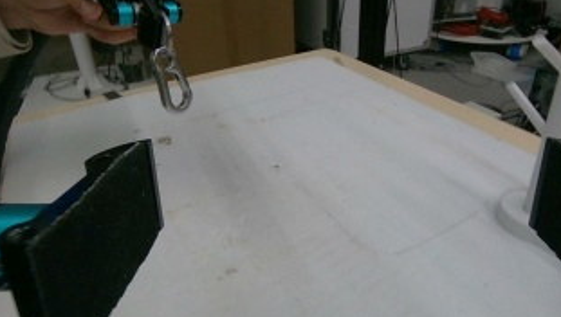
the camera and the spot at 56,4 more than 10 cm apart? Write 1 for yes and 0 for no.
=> 1
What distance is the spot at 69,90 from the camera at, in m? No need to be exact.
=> 2.18 m
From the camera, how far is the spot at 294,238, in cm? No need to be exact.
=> 33 cm
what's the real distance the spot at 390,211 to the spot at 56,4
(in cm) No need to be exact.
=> 33 cm
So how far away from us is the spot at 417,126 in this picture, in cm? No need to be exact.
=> 48 cm
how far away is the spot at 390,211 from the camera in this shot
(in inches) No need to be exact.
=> 14 in
